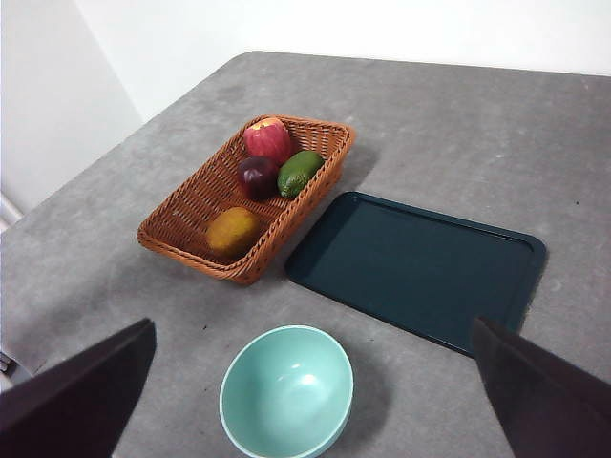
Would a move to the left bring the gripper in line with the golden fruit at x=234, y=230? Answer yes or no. Yes.
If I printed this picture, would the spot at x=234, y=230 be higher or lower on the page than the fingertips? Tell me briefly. In the picture, the spot at x=234, y=230 appears higher than the fingertips.
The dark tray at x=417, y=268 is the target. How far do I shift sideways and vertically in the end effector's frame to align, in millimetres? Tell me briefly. Move the gripper 120 millimetres right and 150 millimetres down.
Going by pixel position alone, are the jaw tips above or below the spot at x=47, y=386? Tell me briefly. In the picture, the jaw tips are above the spot at x=47, y=386.
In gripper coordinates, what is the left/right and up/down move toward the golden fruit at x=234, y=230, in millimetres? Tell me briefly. You'd move 99 millimetres left and 127 millimetres down.
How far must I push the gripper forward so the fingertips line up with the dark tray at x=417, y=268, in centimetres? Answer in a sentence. For the fingertips to be even with the dark tray at x=417, y=268, the arm must advance 33.8 centimetres.
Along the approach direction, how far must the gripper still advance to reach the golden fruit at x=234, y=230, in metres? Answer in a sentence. The forward distance from the fingertips along the tool axis to the golden fruit at x=234, y=230 is 0.398 metres.
